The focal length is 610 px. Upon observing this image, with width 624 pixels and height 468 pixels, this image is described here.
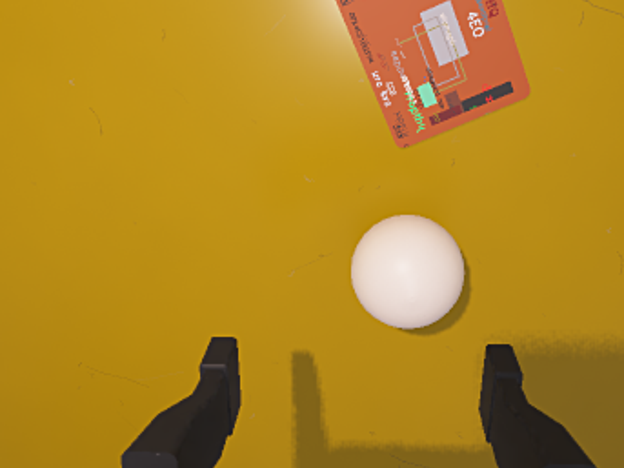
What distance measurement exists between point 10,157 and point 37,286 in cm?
5.7

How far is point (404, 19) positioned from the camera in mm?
213

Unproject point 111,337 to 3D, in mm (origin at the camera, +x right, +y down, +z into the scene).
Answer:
(-87, 45, 277)

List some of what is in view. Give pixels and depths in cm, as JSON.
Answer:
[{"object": "card", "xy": [421, 2], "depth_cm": 21.0}, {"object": "ball", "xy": [408, 272], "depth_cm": 20.9}]

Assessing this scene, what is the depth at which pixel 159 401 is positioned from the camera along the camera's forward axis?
290 millimetres

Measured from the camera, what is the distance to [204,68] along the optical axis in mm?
226

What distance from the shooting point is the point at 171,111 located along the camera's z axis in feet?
0.77

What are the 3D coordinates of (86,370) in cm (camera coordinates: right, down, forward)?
(-10.1, 6.1, 28.5)

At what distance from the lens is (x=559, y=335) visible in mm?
262

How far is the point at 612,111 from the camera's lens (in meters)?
0.22

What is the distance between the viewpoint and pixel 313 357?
0.28 m

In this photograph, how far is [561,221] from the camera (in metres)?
0.24

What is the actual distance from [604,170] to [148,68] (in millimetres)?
179
